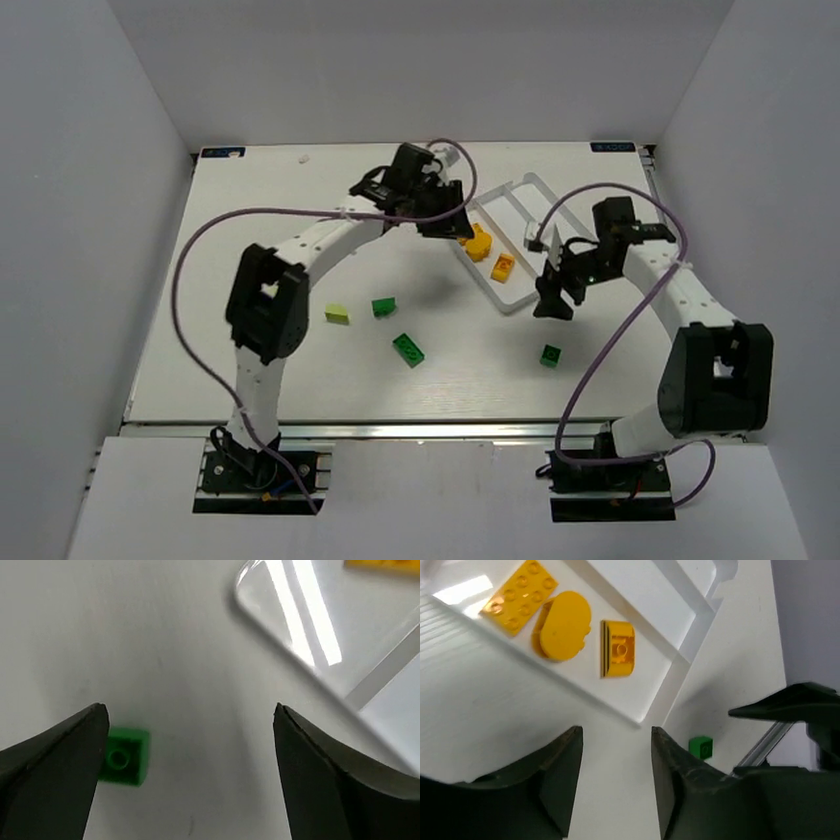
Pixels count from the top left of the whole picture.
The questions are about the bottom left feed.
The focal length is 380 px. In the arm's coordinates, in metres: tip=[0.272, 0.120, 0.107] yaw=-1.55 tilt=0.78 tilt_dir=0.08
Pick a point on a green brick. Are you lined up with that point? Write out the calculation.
Green brick: at (125, 756)
Spot straight below the gripper: (205, 680)
Error right in the image ≈ -0.049 m
Error up in the image ≈ -0.047 m
Image right, in the arm's axes = (cos(yaw), sin(yaw)) = (cos(-1.55), sin(-1.55)) = (0.021, -1.000)
Image up, in the arm's axes = (-sin(yaw), cos(yaw)) = (1.000, 0.021)
Move = error right × image right + error up × image up = -0.049 × (0.021, -1.000) + (-0.047) × (1.000, 0.021) = (-0.048, 0.048) m
Target = tip + move = (0.272, 0.120) + (-0.048, 0.048) = (0.224, 0.168) m
Length of the move = √((-0.048)² + 0.048²) = 0.068 m
Lined up (within 0.02 m)? 0.068 ≥ 0.02, so no
